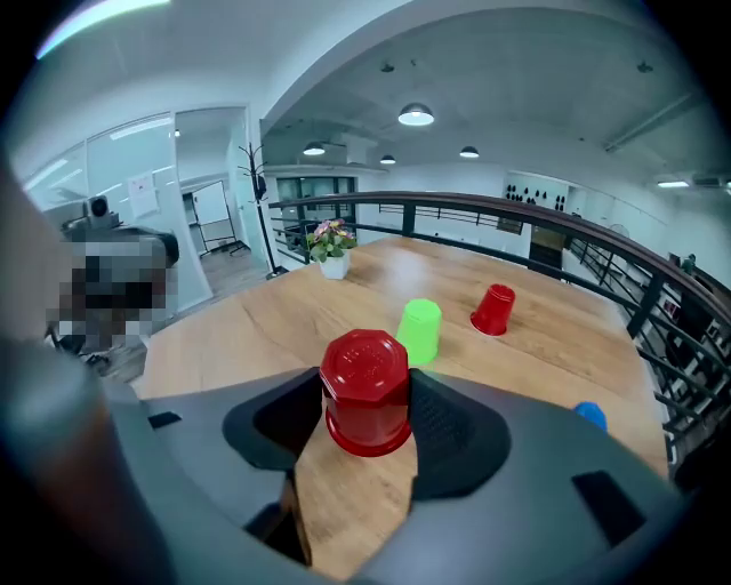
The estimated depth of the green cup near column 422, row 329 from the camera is 21.2 cm.
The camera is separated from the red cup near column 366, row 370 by 8.3 cm.
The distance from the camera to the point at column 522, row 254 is 400.0 cm.
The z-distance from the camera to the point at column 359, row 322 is 31.5 cm.
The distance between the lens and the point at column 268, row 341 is 27.5 cm.
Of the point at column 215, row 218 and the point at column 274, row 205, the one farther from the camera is the point at column 215, row 218.
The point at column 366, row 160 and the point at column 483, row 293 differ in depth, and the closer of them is the point at column 483, row 293.
